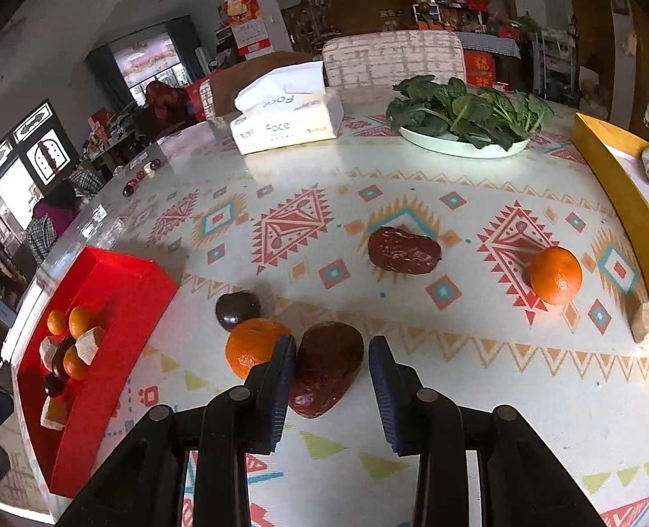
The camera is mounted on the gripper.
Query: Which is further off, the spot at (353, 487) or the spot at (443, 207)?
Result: The spot at (443, 207), it's more distant.
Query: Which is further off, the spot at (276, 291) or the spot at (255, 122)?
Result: The spot at (255, 122), it's more distant.
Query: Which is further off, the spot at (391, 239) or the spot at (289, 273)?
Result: The spot at (289, 273), it's more distant.
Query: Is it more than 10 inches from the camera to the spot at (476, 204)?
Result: No
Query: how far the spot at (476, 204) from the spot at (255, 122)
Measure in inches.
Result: Looks like 11.0 inches.
